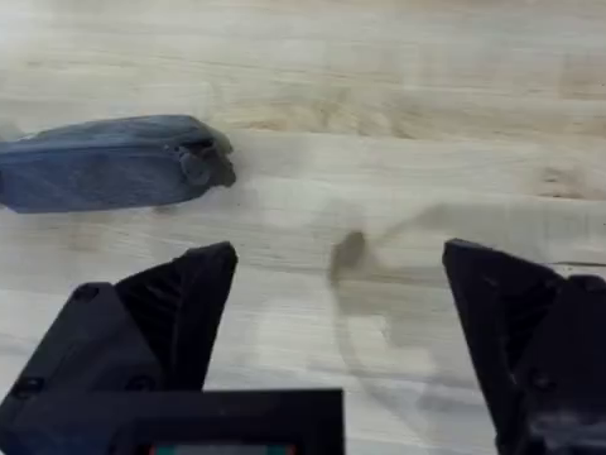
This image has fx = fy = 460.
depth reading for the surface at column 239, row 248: 0.46 metres
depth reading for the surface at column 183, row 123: 0.42 metres
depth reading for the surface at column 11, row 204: 0.47 metres
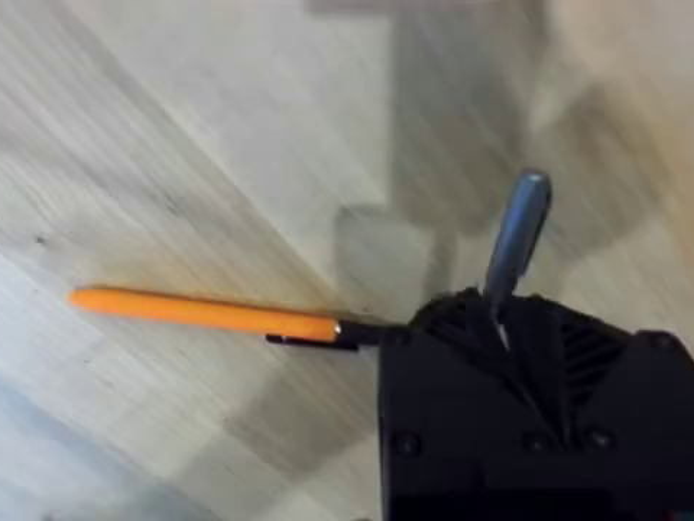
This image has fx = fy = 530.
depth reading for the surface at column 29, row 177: 0.21 metres
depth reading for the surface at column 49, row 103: 0.20 metres
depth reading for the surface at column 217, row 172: 0.21 metres
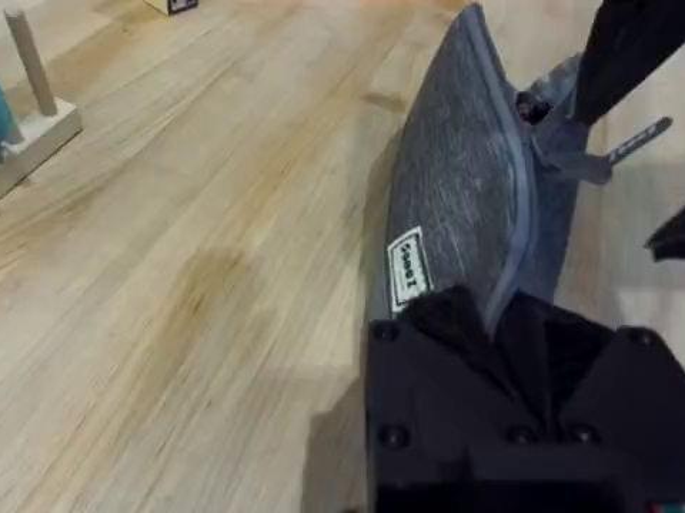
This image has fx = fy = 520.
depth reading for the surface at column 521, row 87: 0.42 metres
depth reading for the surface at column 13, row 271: 0.24 metres
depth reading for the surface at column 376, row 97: 0.37 metres
